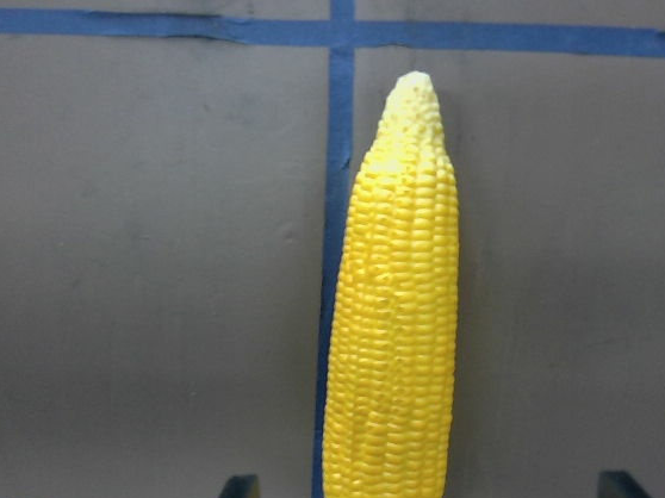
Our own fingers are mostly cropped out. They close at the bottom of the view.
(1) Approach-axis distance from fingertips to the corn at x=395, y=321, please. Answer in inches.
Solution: Looks like 1.6 inches.
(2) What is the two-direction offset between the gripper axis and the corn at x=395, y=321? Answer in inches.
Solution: Move the gripper 0.3 inches to the left and 1.6 inches up.
